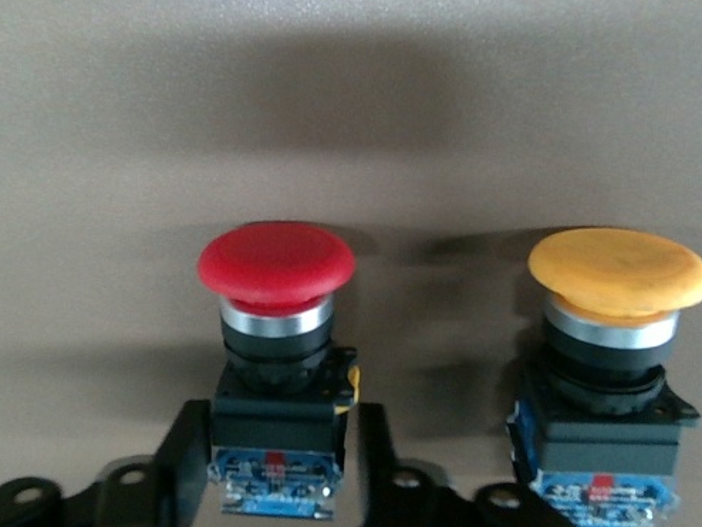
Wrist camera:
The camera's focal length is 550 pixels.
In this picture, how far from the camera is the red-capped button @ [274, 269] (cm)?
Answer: That's 12.9 cm.
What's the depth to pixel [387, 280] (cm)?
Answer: Its depth is about 15.9 cm.
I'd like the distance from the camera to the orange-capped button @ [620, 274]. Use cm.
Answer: The depth is 12.7 cm.
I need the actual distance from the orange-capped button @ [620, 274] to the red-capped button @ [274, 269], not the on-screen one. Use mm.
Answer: That's roughly 79 mm.
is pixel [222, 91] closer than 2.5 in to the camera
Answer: no
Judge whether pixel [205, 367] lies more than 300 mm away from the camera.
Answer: no
